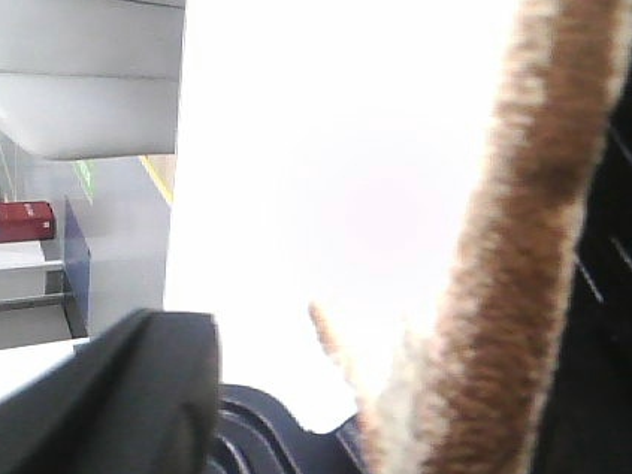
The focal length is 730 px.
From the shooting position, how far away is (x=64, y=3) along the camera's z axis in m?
1.19

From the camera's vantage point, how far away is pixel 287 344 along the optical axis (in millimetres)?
413

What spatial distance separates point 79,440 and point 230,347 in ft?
1.35

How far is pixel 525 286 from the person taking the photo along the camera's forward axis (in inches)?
3.49

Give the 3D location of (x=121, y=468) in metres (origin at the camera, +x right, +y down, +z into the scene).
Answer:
(-0.021, 0.025, 0.084)

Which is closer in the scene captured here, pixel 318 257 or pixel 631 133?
pixel 631 133

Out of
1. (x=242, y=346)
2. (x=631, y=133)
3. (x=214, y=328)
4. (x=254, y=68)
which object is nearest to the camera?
(x=214, y=328)

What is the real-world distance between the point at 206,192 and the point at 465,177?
0.44 m

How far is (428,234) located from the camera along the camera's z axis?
0.340ft

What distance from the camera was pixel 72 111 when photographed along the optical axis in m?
1.19

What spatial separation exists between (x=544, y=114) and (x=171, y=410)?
58mm

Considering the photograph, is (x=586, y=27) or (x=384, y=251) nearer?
(x=586, y=27)

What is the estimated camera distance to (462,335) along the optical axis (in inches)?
3.60

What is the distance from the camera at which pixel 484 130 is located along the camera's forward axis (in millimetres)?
89

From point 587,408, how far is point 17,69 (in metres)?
1.24

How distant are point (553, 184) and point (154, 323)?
6.0cm

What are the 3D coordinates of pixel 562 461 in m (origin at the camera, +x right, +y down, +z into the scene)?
(0.030, 0.027, 0.088)

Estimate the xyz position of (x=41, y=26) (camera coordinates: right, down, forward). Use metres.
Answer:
(-0.430, -0.332, 1.181)

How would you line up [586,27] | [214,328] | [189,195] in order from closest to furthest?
[586,27], [214,328], [189,195]

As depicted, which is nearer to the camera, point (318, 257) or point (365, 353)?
point (365, 353)

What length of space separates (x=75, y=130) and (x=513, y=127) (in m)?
1.18

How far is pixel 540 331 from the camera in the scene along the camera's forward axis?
9.0 cm

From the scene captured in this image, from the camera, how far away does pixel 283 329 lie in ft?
1.37
